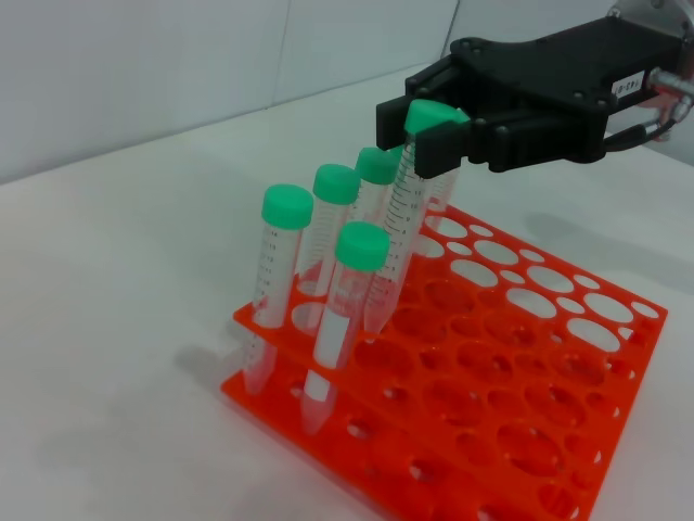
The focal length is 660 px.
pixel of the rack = [510, 392]
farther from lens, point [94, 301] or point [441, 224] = point [441, 224]
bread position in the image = no bread in view
